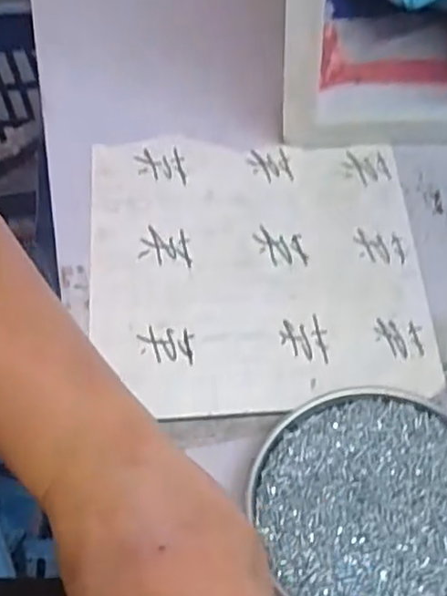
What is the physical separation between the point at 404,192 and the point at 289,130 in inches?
3.71

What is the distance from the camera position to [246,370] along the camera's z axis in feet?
1.313

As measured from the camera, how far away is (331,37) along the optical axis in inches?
20.20

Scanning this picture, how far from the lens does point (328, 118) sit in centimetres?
50.7

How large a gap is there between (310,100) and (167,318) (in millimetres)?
190

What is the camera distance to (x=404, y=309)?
0.424 m

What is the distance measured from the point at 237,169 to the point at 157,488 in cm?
30.0

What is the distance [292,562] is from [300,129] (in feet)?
1.026

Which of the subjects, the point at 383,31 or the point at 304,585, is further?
the point at 383,31

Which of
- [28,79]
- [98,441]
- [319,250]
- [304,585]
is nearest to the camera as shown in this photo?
[98,441]

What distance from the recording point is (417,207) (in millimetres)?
478

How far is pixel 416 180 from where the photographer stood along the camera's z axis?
0.487 m

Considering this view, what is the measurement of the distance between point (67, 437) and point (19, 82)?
3.088 feet

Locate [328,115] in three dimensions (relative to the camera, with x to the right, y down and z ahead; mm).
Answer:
(77, -123, 507)

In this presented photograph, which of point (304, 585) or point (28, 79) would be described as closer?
point (304, 585)

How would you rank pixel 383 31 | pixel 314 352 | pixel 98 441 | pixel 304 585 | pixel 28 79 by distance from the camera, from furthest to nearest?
pixel 28 79, pixel 383 31, pixel 314 352, pixel 304 585, pixel 98 441

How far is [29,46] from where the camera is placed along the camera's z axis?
106.4 cm

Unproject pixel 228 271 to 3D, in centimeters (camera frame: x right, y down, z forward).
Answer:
(0.5, -1.4, 45.0)

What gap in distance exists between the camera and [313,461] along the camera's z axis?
13.73 inches

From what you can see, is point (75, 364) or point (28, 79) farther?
point (28, 79)

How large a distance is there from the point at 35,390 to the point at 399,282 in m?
0.253

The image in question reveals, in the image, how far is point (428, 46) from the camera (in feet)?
1.758

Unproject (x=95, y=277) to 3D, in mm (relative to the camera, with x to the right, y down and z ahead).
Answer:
(-80, -9, 449)
